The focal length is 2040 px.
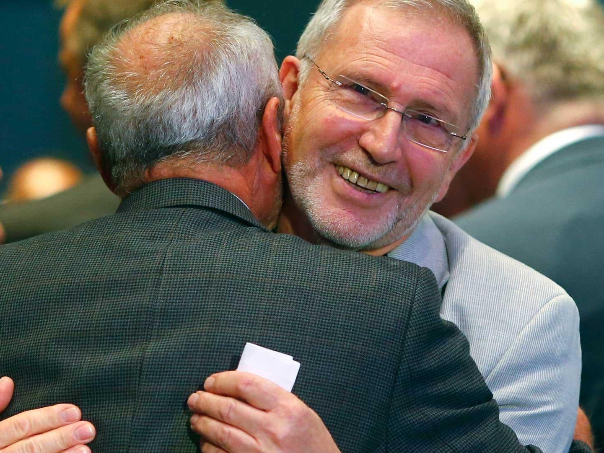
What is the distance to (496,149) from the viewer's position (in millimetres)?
6923

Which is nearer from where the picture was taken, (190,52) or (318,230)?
(190,52)

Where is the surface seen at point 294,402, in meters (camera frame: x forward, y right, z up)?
(3.05, -0.01, -0.26)

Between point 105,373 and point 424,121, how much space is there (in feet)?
4.18

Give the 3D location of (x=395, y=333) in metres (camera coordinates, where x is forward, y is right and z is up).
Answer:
(3.21, 0.15, -0.17)

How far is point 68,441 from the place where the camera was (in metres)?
3.16

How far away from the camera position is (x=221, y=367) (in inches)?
125

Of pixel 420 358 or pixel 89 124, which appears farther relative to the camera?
pixel 89 124

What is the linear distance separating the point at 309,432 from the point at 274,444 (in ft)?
0.19

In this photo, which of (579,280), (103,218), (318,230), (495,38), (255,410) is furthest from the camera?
(495,38)

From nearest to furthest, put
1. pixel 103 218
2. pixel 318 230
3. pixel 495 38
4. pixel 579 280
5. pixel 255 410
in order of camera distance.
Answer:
pixel 255 410 → pixel 103 218 → pixel 318 230 → pixel 579 280 → pixel 495 38

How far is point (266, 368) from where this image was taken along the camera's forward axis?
3112mm

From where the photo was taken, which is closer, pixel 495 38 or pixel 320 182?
pixel 320 182

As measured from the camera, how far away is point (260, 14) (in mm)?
5065

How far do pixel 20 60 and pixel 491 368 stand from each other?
11.6 metres

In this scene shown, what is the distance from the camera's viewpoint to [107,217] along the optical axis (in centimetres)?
359

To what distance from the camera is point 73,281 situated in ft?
11.1

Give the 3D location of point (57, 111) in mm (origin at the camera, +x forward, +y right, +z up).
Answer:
(14875, -1785, 842)

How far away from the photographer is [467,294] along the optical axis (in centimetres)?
398

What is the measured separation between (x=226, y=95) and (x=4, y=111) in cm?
1158

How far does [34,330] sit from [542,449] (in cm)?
95

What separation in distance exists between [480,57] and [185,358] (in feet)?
4.56

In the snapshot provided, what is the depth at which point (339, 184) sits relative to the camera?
4222mm
